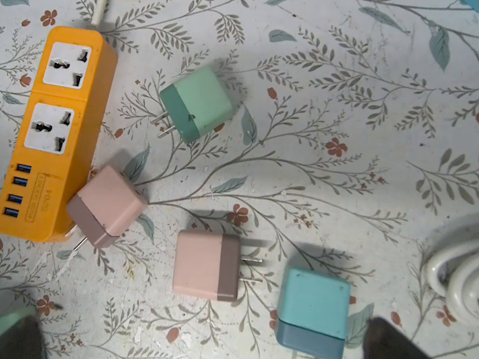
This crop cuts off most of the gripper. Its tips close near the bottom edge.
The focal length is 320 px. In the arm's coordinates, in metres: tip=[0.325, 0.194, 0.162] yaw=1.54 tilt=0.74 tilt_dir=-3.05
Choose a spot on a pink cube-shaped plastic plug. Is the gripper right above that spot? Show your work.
Pink cube-shaped plastic plug: at (207, 271)
Spot straight below the gripper: (228, 287)
Gap right in the picture ≈ -0.014 m
Gap up in the picture ≈ 0.010 m
Picture right, in the arm's axes = (cos(yaw), sin(yaw)) = (cos(1.54), sin(1.54)) = (0.031, 1.000)
Picture up, in the arm's axes = (-sin(yaw), cos(yaw)) = (-1.000, 0.031)
Move = gap right × picture right + gap up × picture up = -0.014 × (0.031, 1.000) + 0.010 × (-1.000, 0.031) = (-0.010, -0.014) m
Target = tip + move = (0.325, 0.194) + (-0.010, -0.014) = (0.315, 0.180) m
Distance to move = √((-0.010)² + (-0.014)²) = 0.017 m
Lined up (within 0.02 m)? 0.017 < 0.02, so yes
